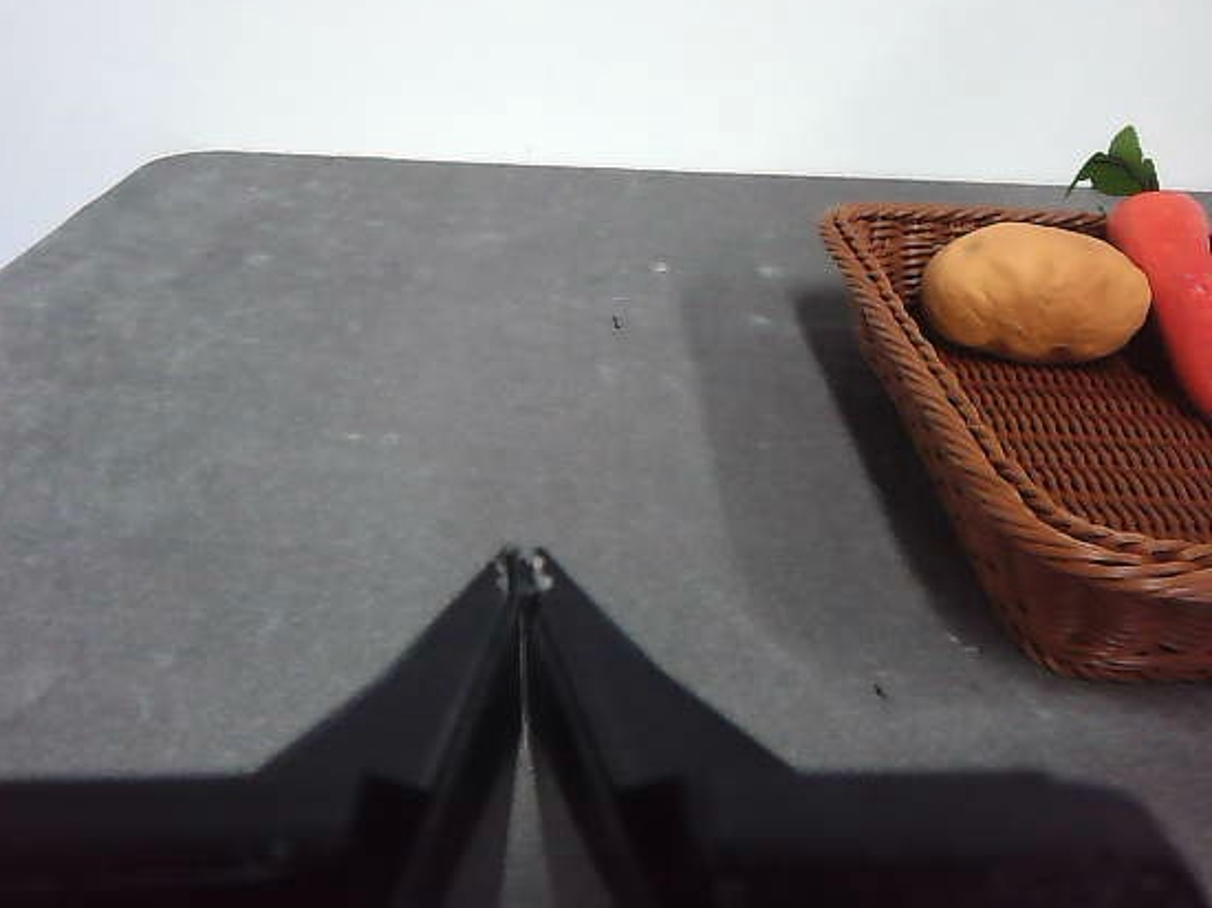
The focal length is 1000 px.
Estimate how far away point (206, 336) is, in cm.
47.5
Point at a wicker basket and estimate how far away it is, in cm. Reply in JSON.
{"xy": [1072, 472], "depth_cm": 37.8}
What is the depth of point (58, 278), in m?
0.528
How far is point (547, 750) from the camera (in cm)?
10.4
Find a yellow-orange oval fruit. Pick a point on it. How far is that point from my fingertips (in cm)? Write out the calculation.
Where the fingertips would meet: at (522, 582), depth ≈ 13.3 cm
Yellow-orange oval fruit: at (1023, 292), depth ≈ 43.2 cm
Forward = object depth - fingertip depth = 43.2 - 13.3 = 29.9 cm
Right of the fingertips ≈ 21.5 cm
Down from the fingertips ≈ -6.5 cm
Distance = √(forward² + right² + down²) = √(29.9² + 21.5² + (-6.5)²) = 37.4 cm
